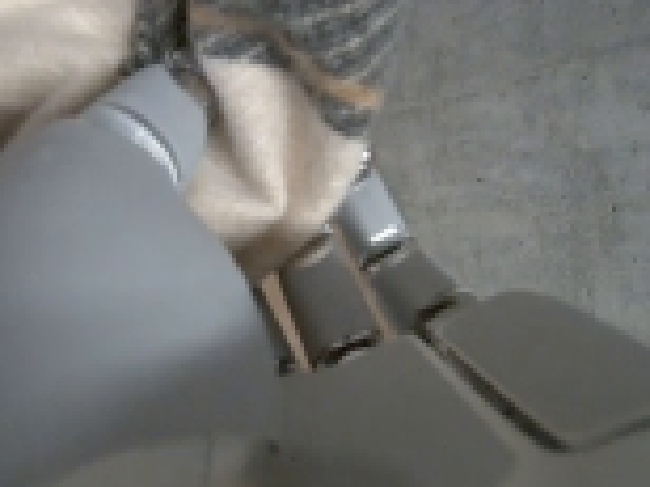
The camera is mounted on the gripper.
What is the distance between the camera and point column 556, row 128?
795 millimetres.
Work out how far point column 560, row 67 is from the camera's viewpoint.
788 millimetres.
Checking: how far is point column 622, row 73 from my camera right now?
757 millimetres.
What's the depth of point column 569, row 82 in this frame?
784 millimetres.
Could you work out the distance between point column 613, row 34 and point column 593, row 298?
328 millimetres.
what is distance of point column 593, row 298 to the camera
783 millimetres.
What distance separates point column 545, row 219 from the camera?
808 millimetres.
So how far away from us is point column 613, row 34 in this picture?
758 millimetres.
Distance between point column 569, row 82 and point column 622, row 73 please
57 millimetres.
